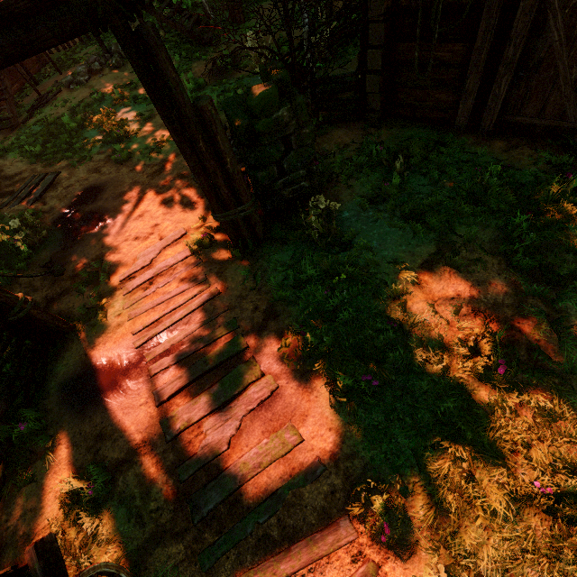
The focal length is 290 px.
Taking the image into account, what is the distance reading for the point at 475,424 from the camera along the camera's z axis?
9.70 feet

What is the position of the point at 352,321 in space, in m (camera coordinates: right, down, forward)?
(0.83, 0.42, 3.71)

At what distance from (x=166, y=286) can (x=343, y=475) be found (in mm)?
3973

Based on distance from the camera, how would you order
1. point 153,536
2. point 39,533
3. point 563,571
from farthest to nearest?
1. point 39,533
2. point 153,536
3. point 563,571

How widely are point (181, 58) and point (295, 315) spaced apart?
1252cm

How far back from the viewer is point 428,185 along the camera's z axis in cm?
484

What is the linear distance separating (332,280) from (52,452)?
439cm

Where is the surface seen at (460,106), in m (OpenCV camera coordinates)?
(3.18, -3.36, 5.34)

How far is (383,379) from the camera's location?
327 cm

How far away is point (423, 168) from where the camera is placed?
519cm

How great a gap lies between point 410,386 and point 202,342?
2.88 meters

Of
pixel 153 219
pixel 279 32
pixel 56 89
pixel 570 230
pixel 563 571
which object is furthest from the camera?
pixel 56 89

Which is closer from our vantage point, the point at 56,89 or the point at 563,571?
the point at 563,571

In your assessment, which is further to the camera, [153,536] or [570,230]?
[570,230]

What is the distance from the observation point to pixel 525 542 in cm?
241

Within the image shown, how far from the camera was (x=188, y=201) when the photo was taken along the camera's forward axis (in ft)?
20.8

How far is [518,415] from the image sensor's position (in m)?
2.92

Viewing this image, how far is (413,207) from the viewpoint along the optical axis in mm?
4699

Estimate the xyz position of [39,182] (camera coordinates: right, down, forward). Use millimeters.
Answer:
(-7108, -3021, 8227)

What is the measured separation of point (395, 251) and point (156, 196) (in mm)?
5486

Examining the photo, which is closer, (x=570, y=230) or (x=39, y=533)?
(x=39, y=533)

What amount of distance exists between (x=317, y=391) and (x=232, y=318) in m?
1.71

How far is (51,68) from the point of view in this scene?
1489cm
